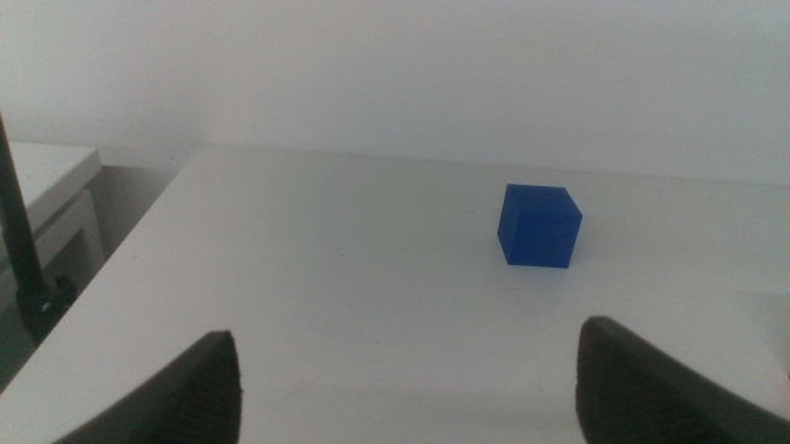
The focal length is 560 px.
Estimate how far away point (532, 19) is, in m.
0.575
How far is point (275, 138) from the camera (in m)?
0.647
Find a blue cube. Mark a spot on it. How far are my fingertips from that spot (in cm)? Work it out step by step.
Where the fingertips would meet: pixel (418, 359), depth: about 11.9 cm
Blue cube: pixel (541, 215), depth: about 43.7 cm
Forward = object depth - fingertip depth = 43.7 - 11.9 = 31.8 cm
Right of the fingertips: about 10.6 cm
Down from the fingertips: about -3.6 cm
Total distance = sqrt(forward^2 + right^2 + down^2) = sqrt(31.8^2 + 10.6^2 + (-3.6)^2) = 33.7 cm
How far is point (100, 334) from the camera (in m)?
0.365
